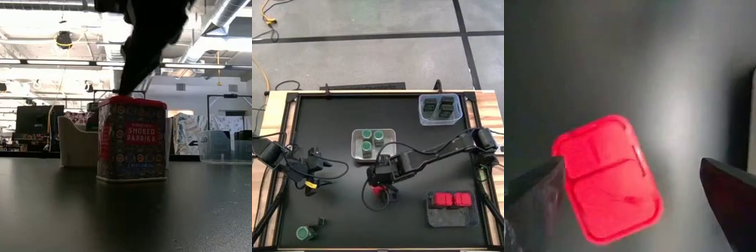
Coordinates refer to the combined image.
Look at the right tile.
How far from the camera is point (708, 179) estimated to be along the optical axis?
0.333ft

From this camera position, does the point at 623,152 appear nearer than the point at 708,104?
Yes

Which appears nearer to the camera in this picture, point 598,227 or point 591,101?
point 598,227

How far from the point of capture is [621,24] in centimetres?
22.0

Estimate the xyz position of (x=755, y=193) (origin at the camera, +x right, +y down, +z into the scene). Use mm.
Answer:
(39, 21, 73)

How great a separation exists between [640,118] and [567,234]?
0.412 ft

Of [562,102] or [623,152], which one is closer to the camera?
[623,152]

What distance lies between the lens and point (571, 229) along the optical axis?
0.200 meters

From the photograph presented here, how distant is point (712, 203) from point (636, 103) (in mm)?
131

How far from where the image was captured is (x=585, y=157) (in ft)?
0.389

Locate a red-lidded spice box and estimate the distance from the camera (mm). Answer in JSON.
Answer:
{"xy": [606, 177], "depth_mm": 119}

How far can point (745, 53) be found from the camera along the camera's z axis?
0.738ft

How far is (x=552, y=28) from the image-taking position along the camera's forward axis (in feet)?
0.706

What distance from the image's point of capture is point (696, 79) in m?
0.220

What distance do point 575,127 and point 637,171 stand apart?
4.16 inches

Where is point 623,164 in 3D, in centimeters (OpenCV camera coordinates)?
(-0.4, 2.1, 12.0)

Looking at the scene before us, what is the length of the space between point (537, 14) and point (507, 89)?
8.0cm

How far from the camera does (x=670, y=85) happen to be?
21.7 cm
